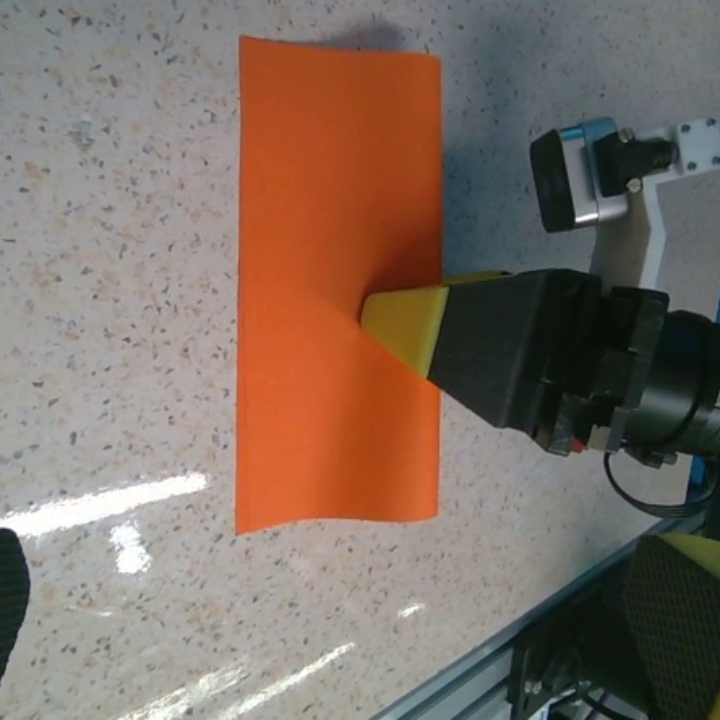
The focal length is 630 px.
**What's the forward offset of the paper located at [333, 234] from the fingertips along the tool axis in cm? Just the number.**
17.3

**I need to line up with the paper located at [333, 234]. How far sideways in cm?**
right by 0.2

